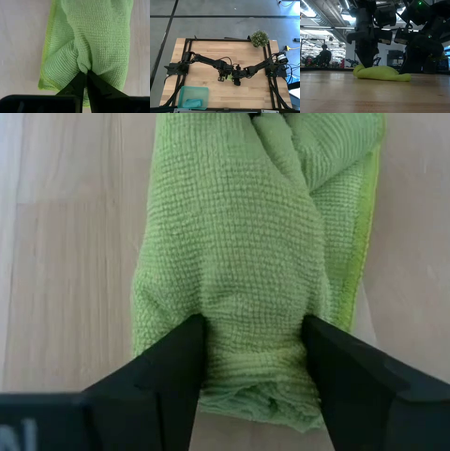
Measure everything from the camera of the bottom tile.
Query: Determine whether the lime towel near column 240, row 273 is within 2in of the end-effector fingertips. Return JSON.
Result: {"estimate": true}
